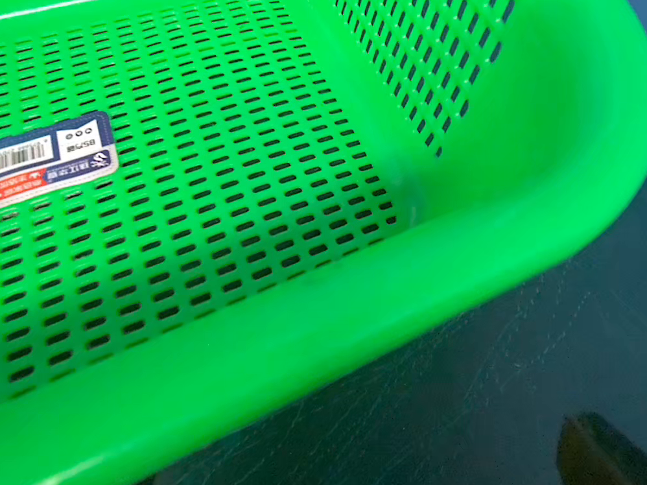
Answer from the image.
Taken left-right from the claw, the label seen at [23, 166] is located 6 inches to the left.
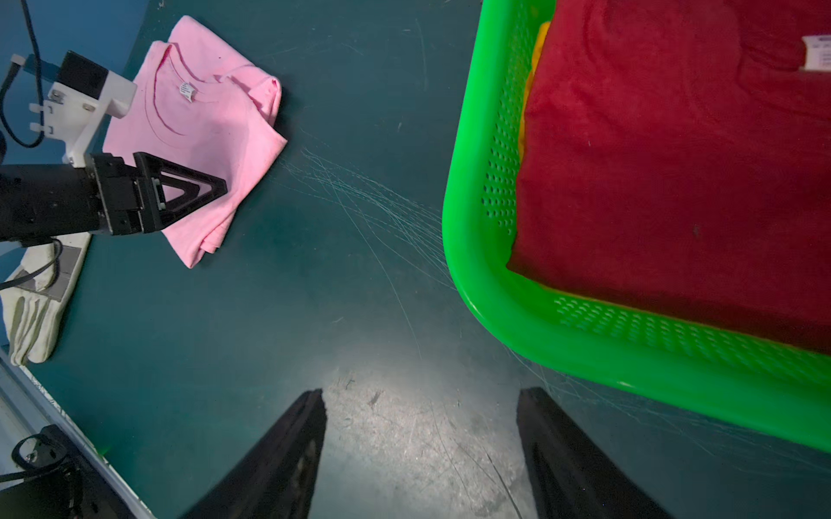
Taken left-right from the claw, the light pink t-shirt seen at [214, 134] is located 10 inches to the left.
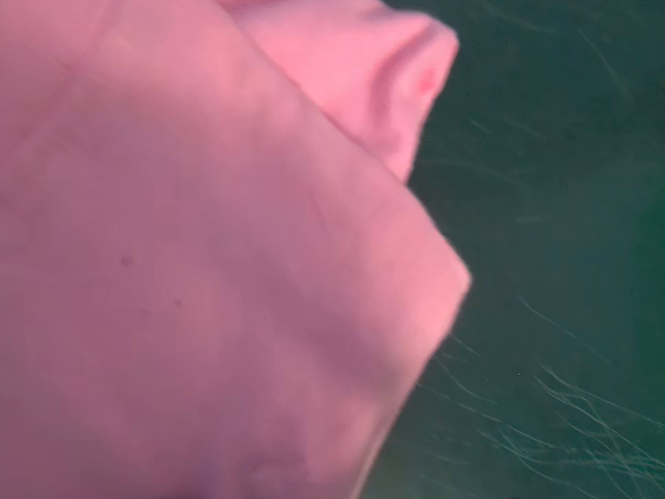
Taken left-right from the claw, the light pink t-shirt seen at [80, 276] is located 2 inches to the left.
